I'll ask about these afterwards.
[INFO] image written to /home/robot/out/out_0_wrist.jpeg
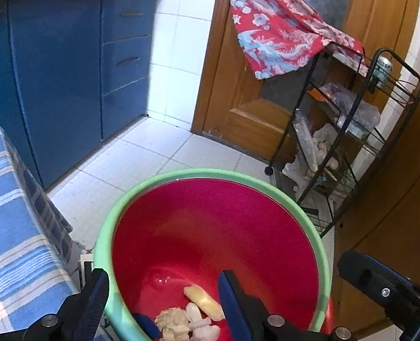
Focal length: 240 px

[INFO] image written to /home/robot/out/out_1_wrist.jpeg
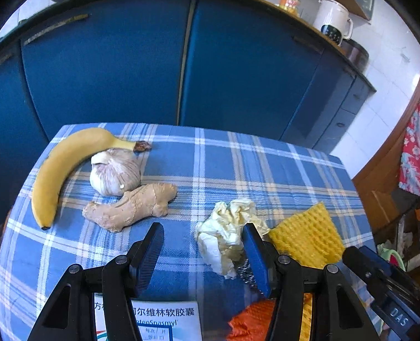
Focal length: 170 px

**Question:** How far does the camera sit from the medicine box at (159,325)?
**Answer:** Approximately 7.7 centimeters.

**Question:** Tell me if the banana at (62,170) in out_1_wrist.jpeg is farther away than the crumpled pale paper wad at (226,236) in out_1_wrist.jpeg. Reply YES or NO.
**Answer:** YES

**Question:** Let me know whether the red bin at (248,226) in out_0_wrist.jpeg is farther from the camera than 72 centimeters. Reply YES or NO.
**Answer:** NO

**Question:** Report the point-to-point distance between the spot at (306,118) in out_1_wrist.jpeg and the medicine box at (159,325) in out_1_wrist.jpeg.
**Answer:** They're about 84.8 centimeters apart.

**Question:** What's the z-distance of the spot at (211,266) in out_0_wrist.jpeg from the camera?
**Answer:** 39.3 centimeters or so.

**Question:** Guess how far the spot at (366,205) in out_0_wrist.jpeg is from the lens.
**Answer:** Its depth is about 85.9 centimeters.

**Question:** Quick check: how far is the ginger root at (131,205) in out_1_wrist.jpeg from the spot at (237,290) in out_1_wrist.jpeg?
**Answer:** 11.9 centimeters or so.

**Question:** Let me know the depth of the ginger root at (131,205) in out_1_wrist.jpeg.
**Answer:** Maybe 13.3 centimeters.

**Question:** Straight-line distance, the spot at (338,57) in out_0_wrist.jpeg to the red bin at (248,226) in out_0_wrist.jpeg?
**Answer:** Roughly 76.2 centimeters.

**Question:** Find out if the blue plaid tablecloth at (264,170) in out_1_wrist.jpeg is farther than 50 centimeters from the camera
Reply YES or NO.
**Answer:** NO

